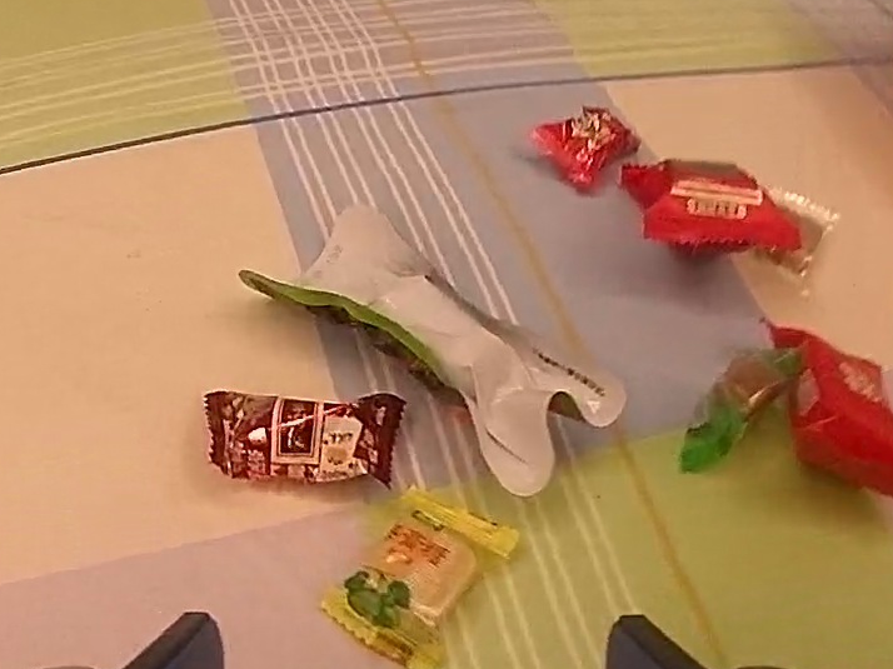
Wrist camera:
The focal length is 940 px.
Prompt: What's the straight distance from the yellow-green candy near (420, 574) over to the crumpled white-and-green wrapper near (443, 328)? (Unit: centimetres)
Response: 7.0

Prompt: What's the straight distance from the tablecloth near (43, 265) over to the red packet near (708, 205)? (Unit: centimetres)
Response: 21.6

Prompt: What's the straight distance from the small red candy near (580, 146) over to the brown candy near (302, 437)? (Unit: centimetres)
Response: 16.1

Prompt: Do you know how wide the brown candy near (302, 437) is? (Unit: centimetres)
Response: 2.2

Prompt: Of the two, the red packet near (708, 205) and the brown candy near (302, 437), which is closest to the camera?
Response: brown candy

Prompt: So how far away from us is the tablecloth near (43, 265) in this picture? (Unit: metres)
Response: 0.289

